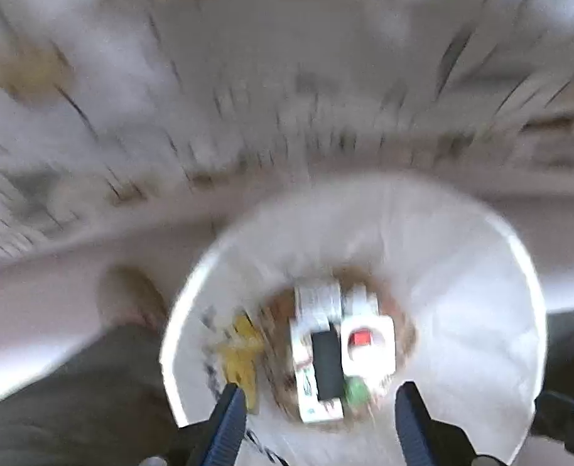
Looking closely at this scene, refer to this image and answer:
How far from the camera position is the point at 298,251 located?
30.6cm

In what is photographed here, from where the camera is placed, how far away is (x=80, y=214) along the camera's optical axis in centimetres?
20.9

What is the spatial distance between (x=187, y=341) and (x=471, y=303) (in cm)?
23.1

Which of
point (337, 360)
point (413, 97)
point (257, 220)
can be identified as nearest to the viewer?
point (413, 97)

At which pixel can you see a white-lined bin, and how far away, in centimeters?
[477, 321], 29.5 centimeters

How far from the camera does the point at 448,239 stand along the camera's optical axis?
275 mm

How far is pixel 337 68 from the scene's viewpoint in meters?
0.113

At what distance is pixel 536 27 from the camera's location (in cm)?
8.7

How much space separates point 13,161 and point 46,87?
0.164ft

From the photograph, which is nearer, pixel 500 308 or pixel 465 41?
pixel 465 41

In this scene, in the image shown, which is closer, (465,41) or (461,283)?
(465,41)

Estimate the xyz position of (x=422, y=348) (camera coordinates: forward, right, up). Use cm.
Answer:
(41.1, 15.6, -13.1)

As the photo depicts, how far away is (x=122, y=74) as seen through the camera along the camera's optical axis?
9.3 centimetres

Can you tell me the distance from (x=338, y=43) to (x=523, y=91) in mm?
80

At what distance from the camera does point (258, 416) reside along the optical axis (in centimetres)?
33.6

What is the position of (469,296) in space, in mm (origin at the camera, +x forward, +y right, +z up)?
(297, 154, -50)

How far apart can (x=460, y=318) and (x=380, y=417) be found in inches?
6.36

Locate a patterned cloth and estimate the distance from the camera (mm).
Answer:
(132, 133), 129 mm

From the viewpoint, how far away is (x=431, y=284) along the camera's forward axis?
0.344 meters
